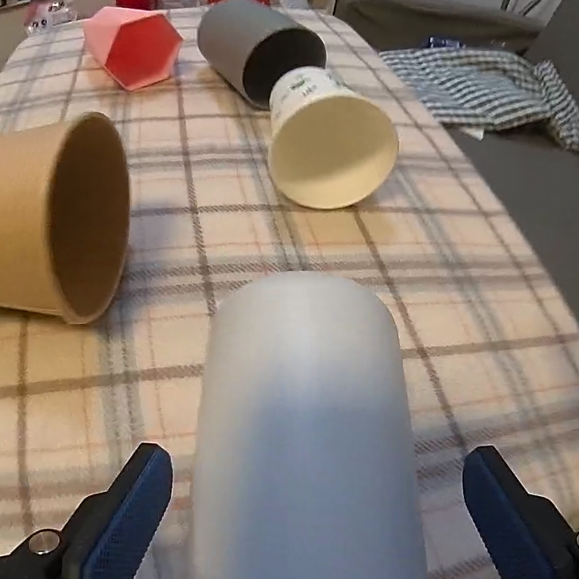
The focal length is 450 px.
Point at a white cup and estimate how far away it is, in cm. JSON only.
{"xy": [302, 487], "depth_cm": 10.5}
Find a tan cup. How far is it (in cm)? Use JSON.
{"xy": [21, 221], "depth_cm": 12.9}
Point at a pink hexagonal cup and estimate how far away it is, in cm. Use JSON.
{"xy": [135, 46], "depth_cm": 28.0}
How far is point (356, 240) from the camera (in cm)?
25.1
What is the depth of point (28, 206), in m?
0.128
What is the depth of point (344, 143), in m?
0.237
